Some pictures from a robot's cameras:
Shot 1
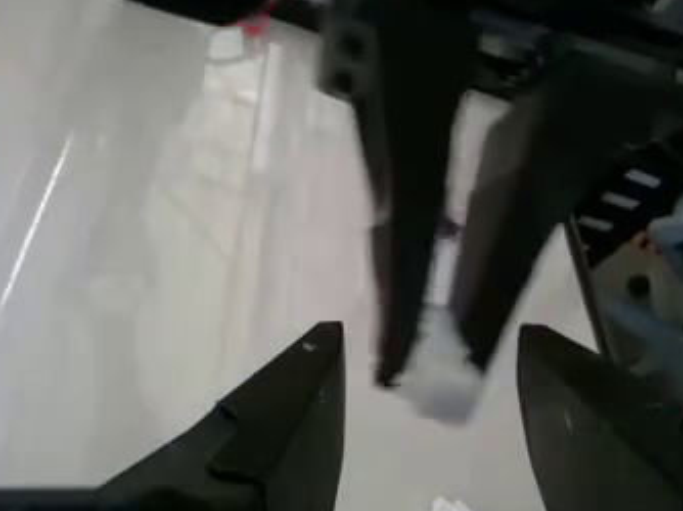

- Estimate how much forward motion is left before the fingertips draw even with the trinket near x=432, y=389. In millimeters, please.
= 16
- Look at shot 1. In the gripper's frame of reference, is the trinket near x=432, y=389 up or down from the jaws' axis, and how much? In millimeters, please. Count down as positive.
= 17
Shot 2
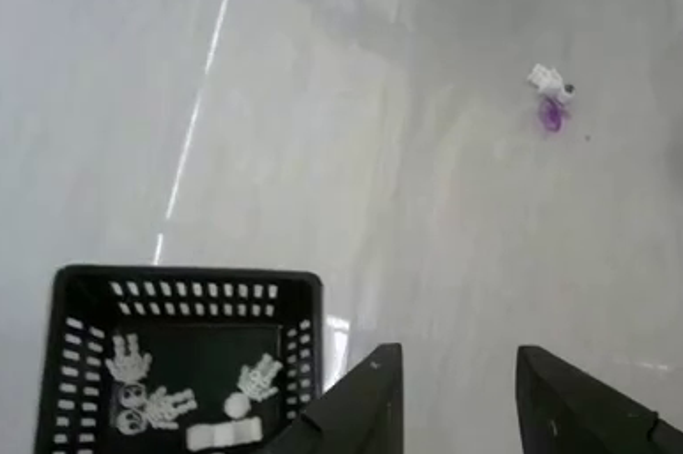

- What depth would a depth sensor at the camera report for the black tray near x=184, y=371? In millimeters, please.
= 286
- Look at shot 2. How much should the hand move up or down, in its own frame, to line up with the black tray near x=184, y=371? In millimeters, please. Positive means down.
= 90
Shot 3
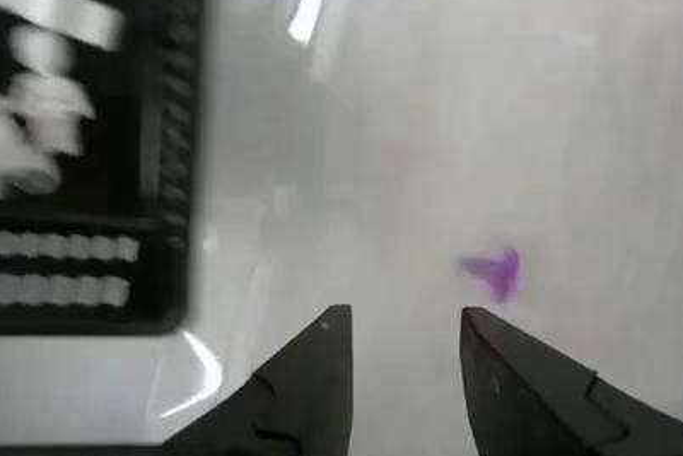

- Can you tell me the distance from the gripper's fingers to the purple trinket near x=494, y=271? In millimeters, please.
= 134
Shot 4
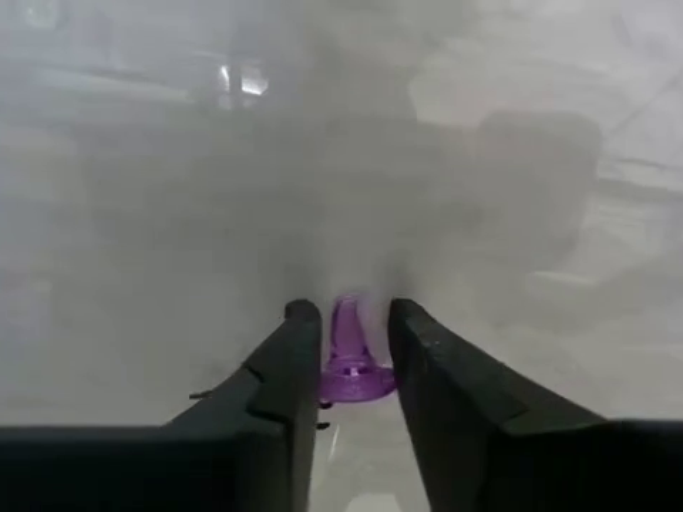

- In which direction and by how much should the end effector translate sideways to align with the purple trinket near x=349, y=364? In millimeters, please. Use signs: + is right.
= -4
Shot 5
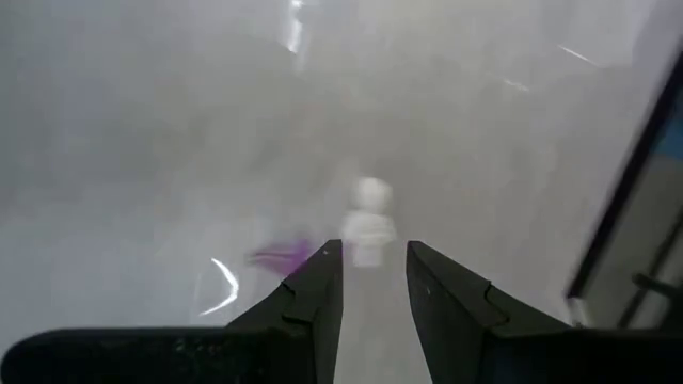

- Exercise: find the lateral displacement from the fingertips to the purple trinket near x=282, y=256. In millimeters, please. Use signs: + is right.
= -36
